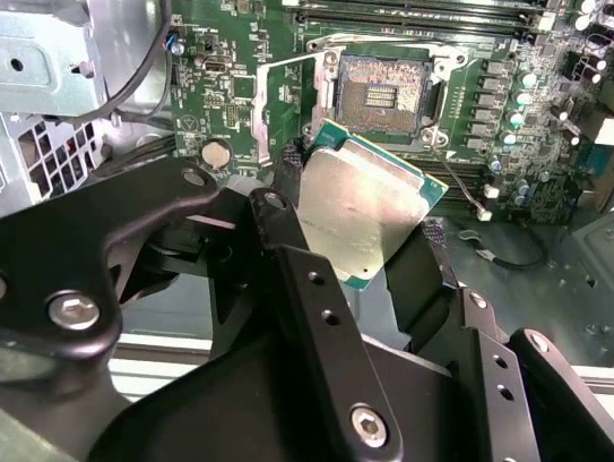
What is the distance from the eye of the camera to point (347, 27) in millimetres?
275

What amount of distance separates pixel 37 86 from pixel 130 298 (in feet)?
0.600

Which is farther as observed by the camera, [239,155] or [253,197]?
[239,155]

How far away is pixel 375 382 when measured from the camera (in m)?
0.071

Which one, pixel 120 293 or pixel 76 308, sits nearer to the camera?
pixel 76 308

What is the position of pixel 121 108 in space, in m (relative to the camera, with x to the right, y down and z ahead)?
(-0.136, -0.090, 0.333)

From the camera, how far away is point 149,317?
0.806ft

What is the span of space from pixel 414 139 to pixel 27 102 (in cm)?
23.3

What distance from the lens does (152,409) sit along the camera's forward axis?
0.060 m

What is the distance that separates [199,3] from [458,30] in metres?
0.160

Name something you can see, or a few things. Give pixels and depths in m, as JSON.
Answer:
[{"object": "cpu cover", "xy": [292, 103], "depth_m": 0.306}]

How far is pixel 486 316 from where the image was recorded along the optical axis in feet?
0.379

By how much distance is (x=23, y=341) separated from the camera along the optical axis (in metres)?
0.057

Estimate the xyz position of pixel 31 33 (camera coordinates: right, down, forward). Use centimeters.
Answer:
(-12.9, -9.2, 21.2)

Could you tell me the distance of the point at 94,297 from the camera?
0.066m

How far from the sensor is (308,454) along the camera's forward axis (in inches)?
2.47

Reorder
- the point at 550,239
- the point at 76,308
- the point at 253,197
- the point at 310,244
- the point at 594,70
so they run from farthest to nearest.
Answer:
the point at 550,239, the point at 594,70, the point at 310,244, the point at 253,197, the point at 76,308

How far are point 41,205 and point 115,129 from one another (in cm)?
29.6
